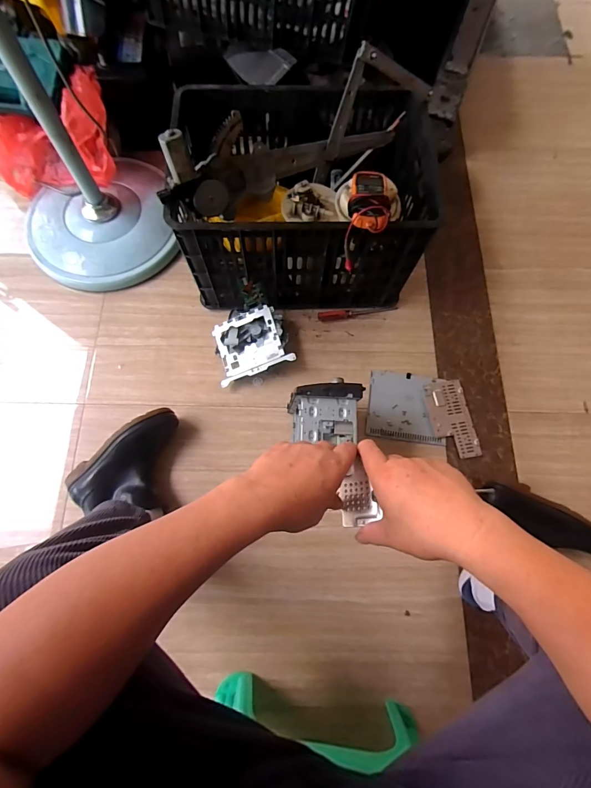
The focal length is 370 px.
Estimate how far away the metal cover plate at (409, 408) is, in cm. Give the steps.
Edge pixels: (365, 431), (435, 432)
Actual size: about 15.9 cm
Size in the image = sqrt((435 - 365)^2 + (432 - 431)^2) = 70 px
Depth = focal length * actual size / size in the image = 370 * 15.9 / 70 = 84.0 cm
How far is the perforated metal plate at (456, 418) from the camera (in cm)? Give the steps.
Edge pixels: (437, 378), (463, 459)
Actual size: about 18.9 cm
Size in the image = sqrt((463 - 437)^2 + (459 - 378)^2) = 85 px
Depth = focal length * actual size / size in the image = 370 * 18.9 / 85 = 82.3 cm
